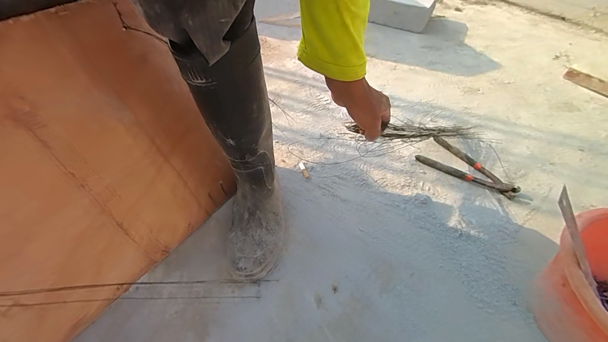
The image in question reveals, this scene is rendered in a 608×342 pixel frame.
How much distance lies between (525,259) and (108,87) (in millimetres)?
751

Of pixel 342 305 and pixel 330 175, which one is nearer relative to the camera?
pixel 342 305

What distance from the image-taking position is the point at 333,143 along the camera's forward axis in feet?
2.289

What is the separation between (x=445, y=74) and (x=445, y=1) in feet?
2.434

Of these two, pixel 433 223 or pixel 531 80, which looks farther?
pixel 531 80

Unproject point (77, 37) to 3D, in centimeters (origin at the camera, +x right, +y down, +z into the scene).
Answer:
(-29.2, -17.2, 34.9)

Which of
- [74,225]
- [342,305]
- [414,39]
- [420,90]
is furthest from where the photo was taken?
[414,39]

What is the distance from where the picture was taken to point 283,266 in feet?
1.607

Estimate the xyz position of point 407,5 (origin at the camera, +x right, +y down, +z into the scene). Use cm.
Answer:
(43.6, -70.1, 114.7)

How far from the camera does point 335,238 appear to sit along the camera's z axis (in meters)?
0.524

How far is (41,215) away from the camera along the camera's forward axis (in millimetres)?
353

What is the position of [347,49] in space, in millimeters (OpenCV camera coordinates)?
(53, -146, 327)

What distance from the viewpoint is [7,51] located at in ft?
0.995

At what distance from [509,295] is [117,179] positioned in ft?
2.168

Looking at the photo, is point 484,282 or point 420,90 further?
point 420,90

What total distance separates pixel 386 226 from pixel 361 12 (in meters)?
0.390

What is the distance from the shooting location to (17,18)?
30.9 centimetres

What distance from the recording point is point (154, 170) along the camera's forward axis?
44.8cm

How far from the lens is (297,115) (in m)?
0.770

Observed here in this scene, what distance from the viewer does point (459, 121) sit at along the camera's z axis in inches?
30.05

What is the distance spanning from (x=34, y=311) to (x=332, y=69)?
1.702ft

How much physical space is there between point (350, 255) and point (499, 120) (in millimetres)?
622

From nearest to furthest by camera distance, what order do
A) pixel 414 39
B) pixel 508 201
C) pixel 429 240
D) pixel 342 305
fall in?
pixel 342 305, pixel 429 240, pixel 508 201, pixel 414 39
